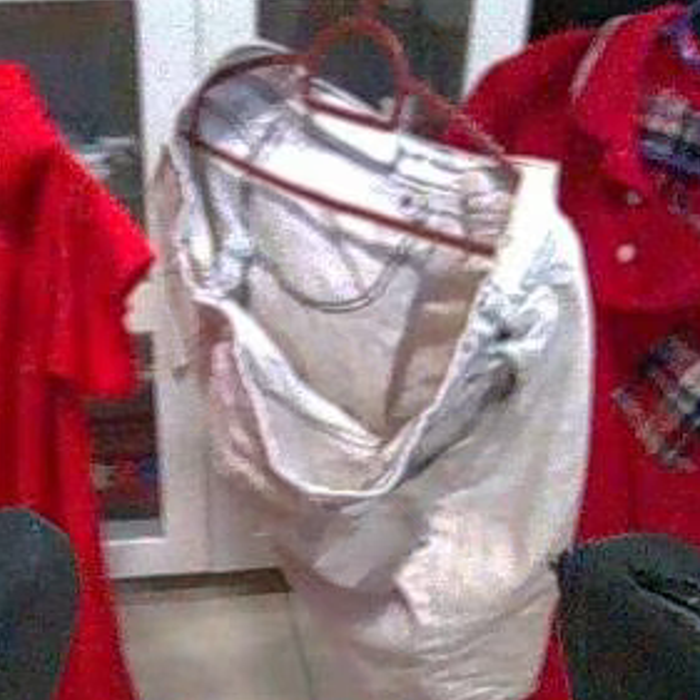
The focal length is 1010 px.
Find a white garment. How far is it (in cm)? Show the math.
Pixel: (397, 379)
Edge pixels: (211, 439), (588, 336)
Size in pixels = √((588 - 211)² + (439 - 336)²) = 391 px
True size ≈ 26.7 cm
Depth = focal length · true size / size in pixels = 1010 · 26.7 / 391 = 69.0 cm
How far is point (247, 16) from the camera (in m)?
1.044
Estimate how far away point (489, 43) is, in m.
1.078
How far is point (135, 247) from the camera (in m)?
0.560
